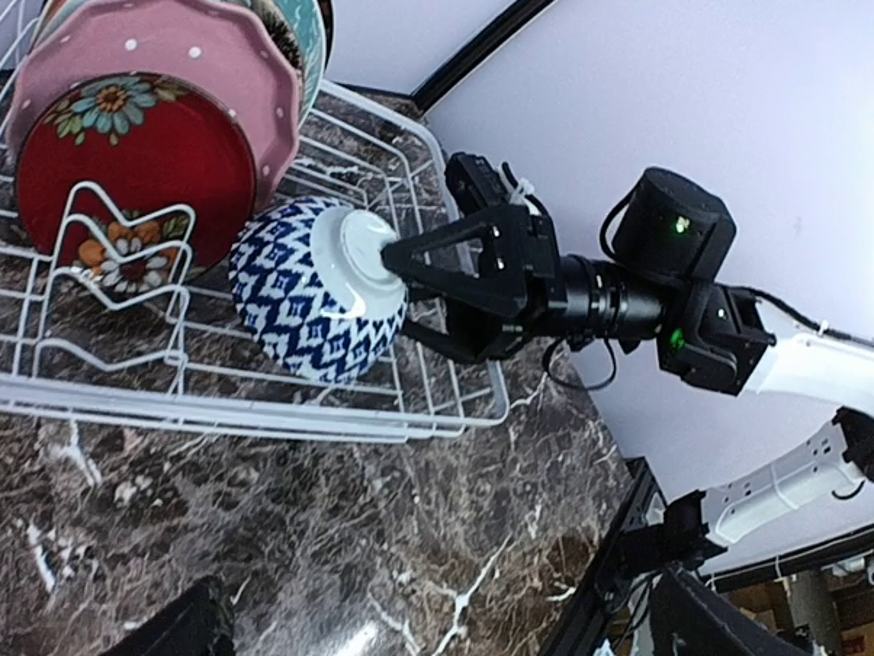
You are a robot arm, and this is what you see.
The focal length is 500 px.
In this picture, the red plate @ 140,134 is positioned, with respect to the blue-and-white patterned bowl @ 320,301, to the left.
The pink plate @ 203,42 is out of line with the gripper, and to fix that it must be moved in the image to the right.
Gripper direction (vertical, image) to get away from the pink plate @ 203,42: down.
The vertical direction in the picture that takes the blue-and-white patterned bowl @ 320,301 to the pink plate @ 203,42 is up.
